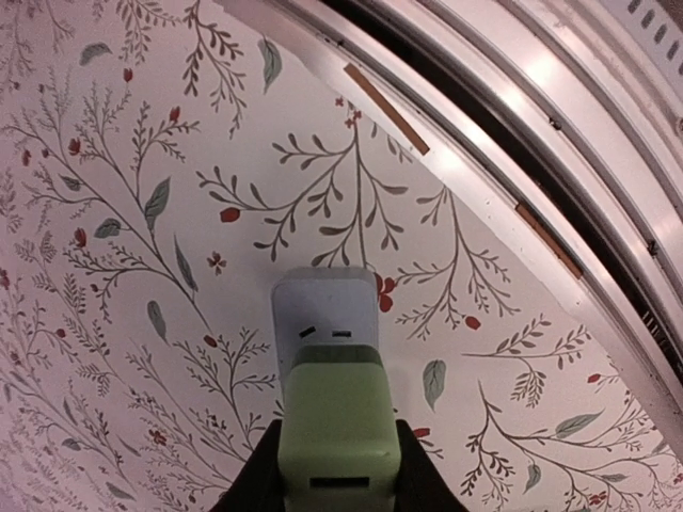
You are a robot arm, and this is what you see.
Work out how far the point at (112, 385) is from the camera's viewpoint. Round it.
roughly 8 inches
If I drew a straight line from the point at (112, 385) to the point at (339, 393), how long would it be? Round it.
roughly 8 inches
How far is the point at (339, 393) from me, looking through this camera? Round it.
roughly 3 inches
